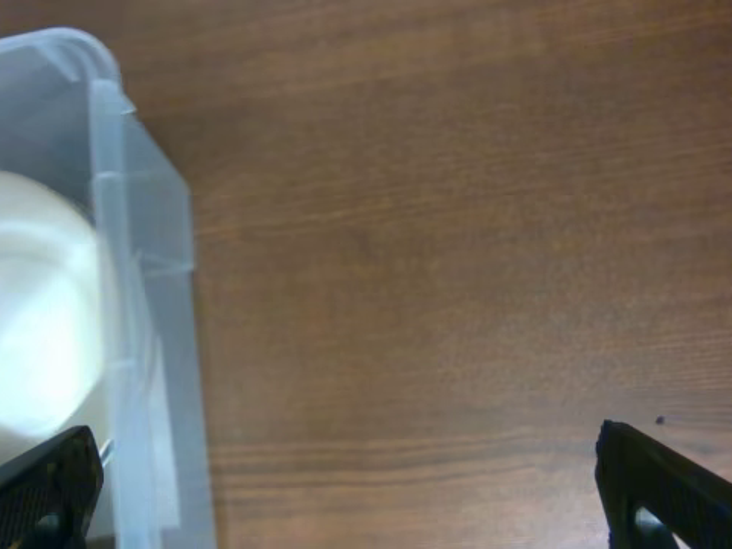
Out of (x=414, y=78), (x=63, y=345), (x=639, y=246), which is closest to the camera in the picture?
(x=63, y=345)

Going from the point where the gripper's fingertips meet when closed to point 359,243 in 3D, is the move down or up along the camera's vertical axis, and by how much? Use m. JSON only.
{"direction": "up", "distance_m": 0.056}

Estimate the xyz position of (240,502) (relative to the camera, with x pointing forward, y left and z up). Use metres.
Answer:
(0.314, 0.081, -0.147)

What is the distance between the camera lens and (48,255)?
300 millimetres

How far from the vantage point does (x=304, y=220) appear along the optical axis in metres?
0.340

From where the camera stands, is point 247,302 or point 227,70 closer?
point 247,302

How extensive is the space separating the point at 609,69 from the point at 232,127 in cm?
26.6

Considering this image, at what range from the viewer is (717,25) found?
35.1 cm

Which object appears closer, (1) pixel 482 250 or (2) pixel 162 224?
(2) pixel 162 224

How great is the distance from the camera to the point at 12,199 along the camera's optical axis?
10.52 inches

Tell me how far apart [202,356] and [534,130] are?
27.3cm

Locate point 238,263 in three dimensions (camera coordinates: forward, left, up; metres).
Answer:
(0.337, 0.088, 0.008)

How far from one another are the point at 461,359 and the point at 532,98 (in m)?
0.186

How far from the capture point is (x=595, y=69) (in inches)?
13.75

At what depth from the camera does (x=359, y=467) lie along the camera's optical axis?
315 millimetres

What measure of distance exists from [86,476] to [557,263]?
30.2cm

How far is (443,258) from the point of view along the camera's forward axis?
1.094 ft

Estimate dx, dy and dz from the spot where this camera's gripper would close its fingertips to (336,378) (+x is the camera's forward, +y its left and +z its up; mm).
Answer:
(229, 14, -34)

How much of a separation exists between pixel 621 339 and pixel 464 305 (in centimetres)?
10.0

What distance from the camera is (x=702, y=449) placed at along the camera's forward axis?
311 millimetres

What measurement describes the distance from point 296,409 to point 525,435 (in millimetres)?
145

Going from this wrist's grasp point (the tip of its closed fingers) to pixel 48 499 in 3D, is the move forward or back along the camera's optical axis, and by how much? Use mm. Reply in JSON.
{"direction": "back", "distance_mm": 18}

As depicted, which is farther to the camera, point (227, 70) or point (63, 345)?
point (227, 70)

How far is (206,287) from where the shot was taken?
0.336 metres

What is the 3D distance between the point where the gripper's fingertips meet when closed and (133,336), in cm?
14.3

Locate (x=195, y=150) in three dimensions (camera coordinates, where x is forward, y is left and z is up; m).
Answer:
(0.351, 0.123, 0.090)

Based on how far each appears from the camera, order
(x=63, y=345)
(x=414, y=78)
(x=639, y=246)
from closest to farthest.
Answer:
1. (x=63, y=345)
2. (x=639, y=246)
3. (x=414, y=78)
